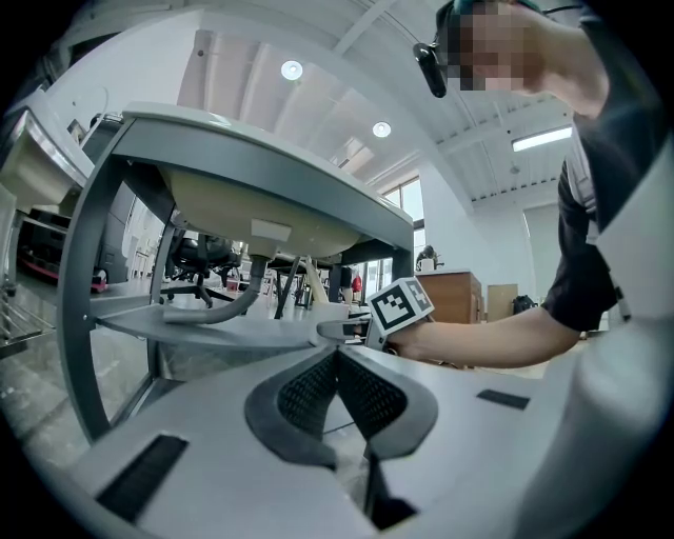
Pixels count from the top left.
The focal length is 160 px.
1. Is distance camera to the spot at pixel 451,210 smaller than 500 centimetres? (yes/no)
yes
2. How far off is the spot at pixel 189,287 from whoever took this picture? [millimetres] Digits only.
882
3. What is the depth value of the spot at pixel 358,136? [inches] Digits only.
158.2
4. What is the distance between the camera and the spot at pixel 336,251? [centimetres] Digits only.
44.2
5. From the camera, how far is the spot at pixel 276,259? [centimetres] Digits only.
96.1
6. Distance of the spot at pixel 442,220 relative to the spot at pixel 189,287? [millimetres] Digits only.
4561
